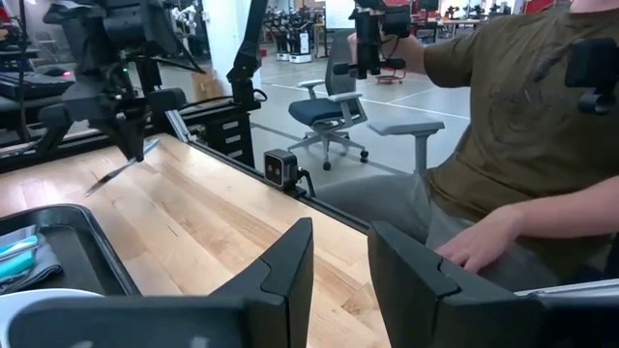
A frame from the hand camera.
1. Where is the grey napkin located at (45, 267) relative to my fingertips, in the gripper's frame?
Left 276 mm / down 135 mm / forward 162 mm
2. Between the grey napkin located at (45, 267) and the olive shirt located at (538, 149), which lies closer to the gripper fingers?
The grey napkin
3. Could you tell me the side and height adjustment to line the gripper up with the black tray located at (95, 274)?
Left 229 mm / down 143 mm
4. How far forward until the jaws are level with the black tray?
162 mm
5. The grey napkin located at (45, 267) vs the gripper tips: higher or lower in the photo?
Lower
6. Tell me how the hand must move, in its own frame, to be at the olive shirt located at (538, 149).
Right 300 mm / down 55 mm / forward 320 mm
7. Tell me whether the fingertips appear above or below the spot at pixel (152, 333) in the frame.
Above
